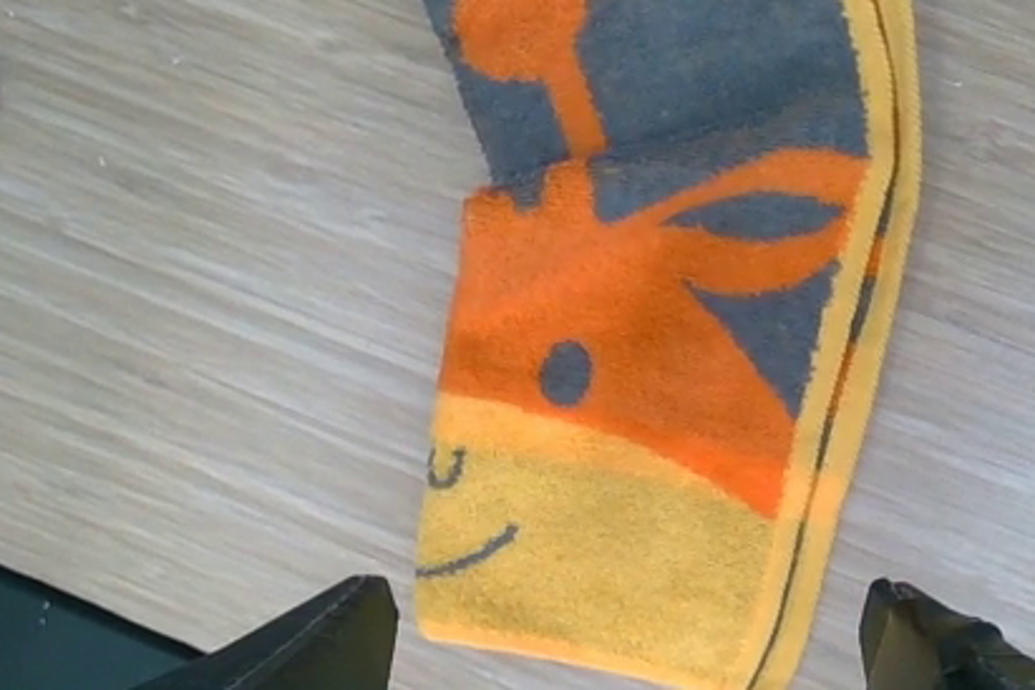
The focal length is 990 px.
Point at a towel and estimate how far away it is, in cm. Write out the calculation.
Pixel: (683, 49)
Edges: (455, 301), (902, 276)
Span in the image = √((902 − 455)² + (301 − 276)²) = 448 px
True span ≈ 13.4 cm
Depth = focal length × true span / span in the image = 990 × 13.4 / 448 = 29.6 cm
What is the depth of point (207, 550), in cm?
35.2
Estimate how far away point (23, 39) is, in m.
0.319
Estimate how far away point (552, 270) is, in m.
0.296
